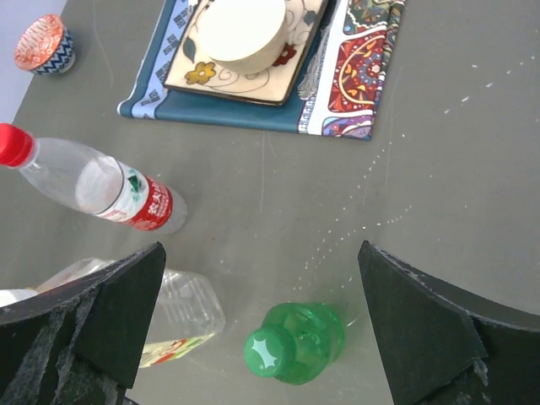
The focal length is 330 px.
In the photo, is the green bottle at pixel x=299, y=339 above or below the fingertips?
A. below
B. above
A
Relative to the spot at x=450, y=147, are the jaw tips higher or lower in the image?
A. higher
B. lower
B
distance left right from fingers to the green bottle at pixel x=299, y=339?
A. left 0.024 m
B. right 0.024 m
B
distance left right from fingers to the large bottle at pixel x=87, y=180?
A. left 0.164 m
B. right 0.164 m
A
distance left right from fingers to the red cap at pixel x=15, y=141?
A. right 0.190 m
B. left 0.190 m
B
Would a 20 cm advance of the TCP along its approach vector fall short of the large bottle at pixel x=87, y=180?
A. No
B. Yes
A
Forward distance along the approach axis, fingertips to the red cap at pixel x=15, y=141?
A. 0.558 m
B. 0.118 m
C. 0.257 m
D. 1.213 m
B
